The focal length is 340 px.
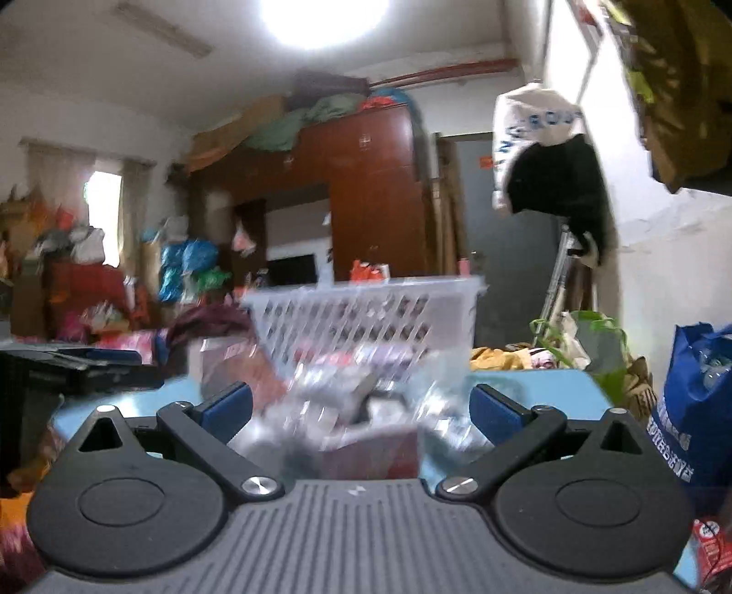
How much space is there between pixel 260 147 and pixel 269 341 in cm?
322.3

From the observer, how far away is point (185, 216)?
11.878ft

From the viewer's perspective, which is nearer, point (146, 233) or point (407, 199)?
point (407, 199)

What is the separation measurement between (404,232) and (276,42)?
2.245 metres

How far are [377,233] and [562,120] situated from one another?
1.722 meters

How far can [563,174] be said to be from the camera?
1.144 metres

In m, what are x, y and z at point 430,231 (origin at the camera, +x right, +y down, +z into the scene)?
(0.542, -0.592, 2.659)

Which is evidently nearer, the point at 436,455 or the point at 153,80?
the point at 436,455

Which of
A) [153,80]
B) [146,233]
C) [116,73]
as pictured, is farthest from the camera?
[146,233]

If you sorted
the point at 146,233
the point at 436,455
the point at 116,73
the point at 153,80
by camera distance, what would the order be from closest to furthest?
the point at 436,455
the point at 116,73
the point at 153,80
the point at 146,233

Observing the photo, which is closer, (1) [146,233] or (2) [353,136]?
(2) [353,136]

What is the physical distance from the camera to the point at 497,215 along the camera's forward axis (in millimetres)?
2582

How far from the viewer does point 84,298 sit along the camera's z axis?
231.2 cm

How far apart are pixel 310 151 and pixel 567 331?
271.5 cm

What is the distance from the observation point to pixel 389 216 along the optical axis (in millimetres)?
2622

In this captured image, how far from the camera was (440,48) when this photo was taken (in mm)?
2565

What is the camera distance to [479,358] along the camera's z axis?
1.288 metres

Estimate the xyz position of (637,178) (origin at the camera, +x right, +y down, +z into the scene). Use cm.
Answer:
(83.9, -38.8, 73.2)

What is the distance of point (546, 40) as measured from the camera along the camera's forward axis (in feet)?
2.824

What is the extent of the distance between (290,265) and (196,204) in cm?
144.5

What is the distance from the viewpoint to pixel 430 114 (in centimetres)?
290.5

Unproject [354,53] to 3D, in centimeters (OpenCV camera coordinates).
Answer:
(-7.8, -248.7, 269.0)

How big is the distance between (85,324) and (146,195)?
75.43 inches
